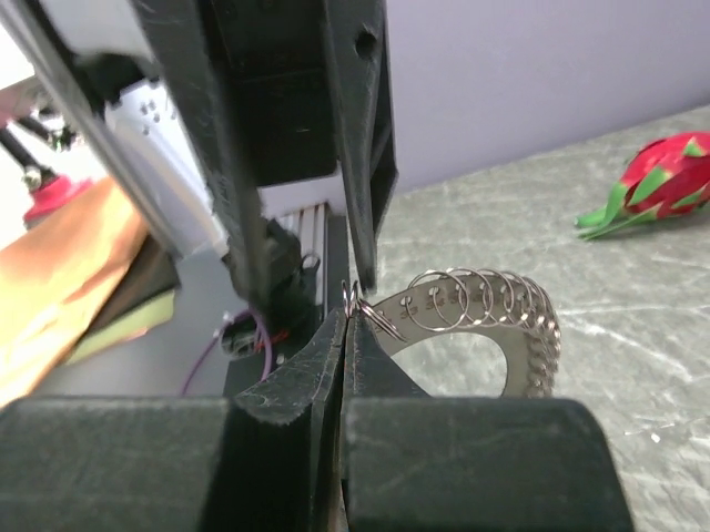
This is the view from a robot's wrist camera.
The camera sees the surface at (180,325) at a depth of 66.5cm.
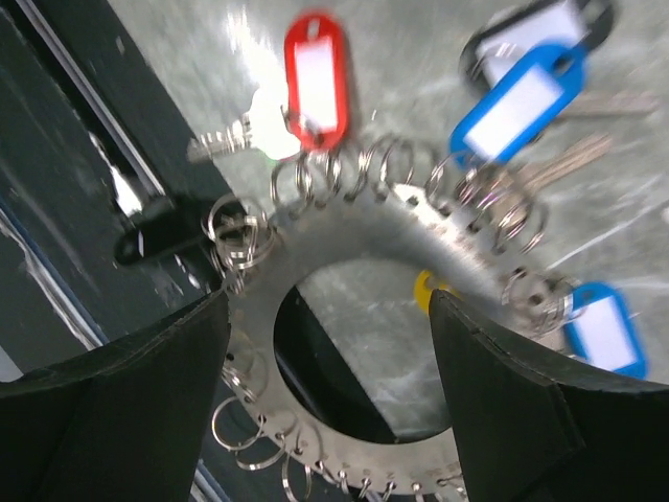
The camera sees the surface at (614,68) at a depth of 13.2cm.
